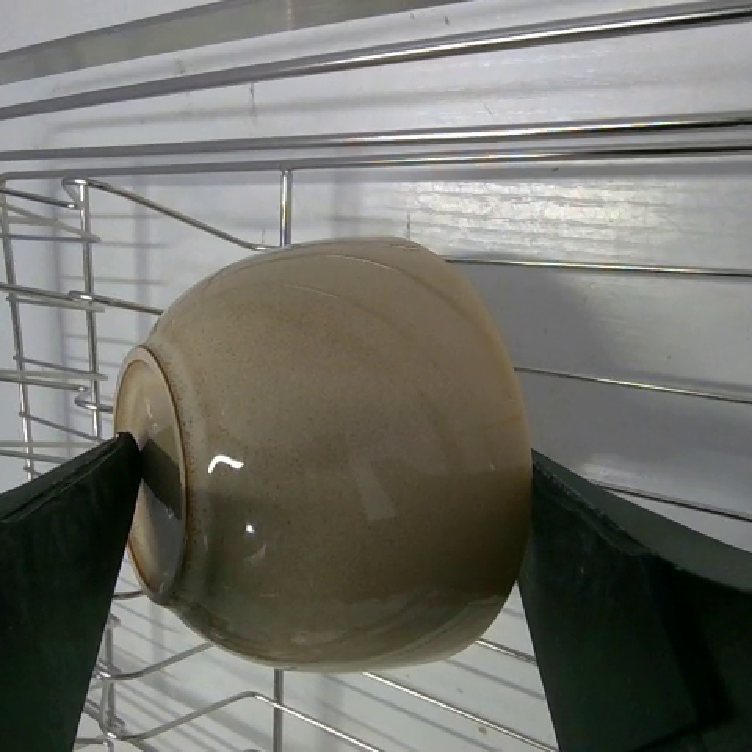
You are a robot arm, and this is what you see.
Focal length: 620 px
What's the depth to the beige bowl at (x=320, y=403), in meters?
From the lens, the beige bowl at (x=320, y=403) is about 0.115 m away.
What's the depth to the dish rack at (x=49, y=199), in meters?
From the lens, the dish rack at (x=49, y=199) is about 0.307 m away.
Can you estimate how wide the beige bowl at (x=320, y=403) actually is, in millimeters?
The true width of the beige bowl at (x=320, y=403) is 81 mm.
